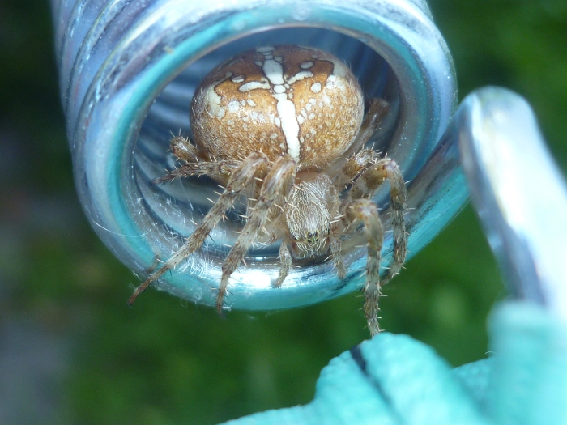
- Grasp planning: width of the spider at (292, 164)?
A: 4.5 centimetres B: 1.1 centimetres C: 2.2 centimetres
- C
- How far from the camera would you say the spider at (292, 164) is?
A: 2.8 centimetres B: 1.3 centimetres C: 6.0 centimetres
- C
